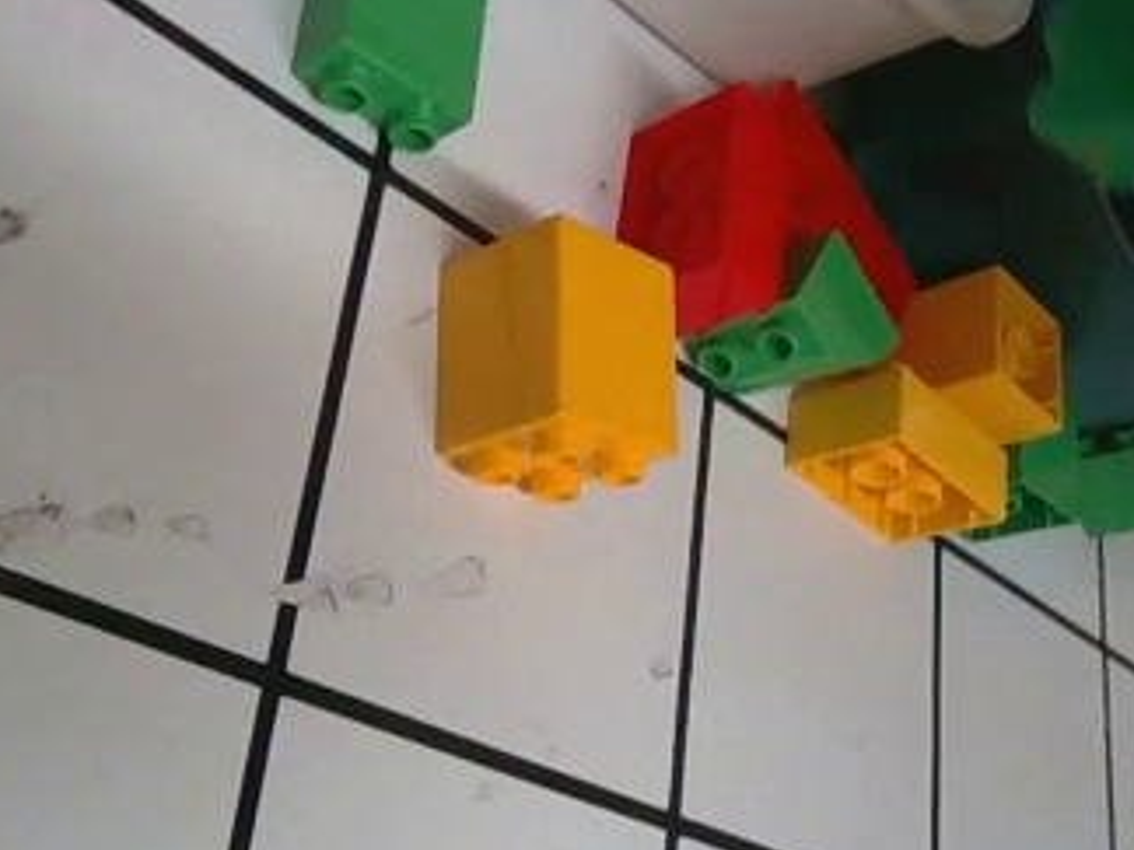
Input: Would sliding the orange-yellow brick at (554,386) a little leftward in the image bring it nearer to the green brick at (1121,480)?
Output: No.
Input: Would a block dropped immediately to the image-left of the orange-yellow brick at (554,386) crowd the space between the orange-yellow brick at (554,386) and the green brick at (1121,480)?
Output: No.
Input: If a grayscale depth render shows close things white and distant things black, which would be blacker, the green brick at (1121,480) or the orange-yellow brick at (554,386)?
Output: The green brick.
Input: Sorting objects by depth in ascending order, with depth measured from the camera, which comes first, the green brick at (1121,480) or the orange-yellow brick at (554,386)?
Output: The orange-yellow brick.
